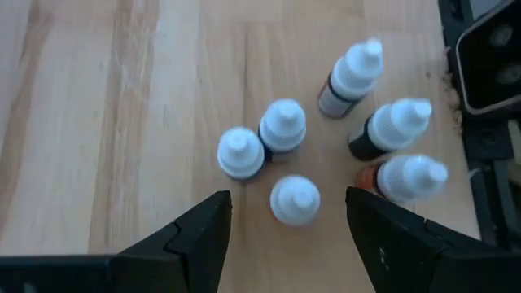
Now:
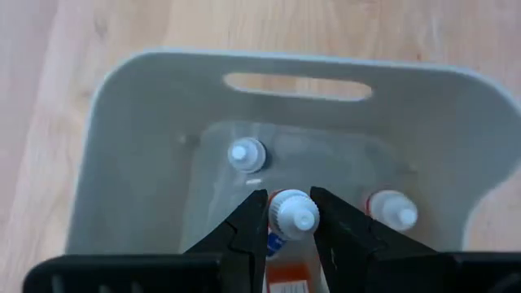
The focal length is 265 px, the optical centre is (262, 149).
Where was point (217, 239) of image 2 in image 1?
on the gripper
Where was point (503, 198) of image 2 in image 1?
out of view
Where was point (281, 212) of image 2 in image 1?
moved
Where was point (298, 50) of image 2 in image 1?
out of view
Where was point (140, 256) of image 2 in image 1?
on the gripper
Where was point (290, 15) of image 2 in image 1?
out of view
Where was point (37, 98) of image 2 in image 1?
out of view
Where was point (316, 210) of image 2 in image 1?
on the gripper
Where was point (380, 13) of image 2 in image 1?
out of view
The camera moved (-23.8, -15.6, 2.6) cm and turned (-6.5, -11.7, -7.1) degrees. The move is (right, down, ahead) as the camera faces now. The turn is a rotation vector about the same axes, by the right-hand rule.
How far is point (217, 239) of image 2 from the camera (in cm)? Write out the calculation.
Match in image 1: it moves with the camera, so can't triangulate
Depth by eye ≈ 6.5 cm
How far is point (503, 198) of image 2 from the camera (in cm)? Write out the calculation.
Match in image 1: out of view, so can't triangulate
Depth by eye ≈ 13.7 cm
